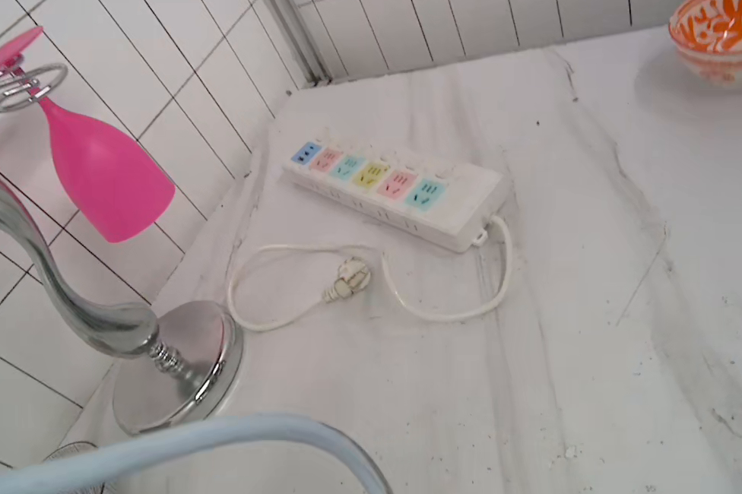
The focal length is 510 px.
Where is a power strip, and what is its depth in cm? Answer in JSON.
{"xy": [434, 196], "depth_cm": 49.1}
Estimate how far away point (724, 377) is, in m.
0.328
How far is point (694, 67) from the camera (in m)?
0.447
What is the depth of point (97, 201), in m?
0.462
